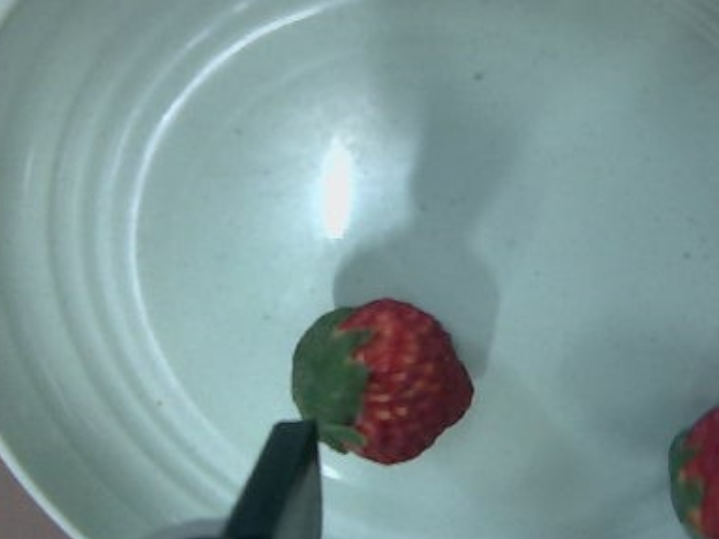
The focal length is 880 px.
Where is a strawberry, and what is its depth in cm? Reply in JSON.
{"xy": [382, 380], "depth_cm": 16.0}
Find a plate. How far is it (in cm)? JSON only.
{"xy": [494, 70], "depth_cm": 15.2}
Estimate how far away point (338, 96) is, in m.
0.157
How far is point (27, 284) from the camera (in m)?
0.176
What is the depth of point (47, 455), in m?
0.192
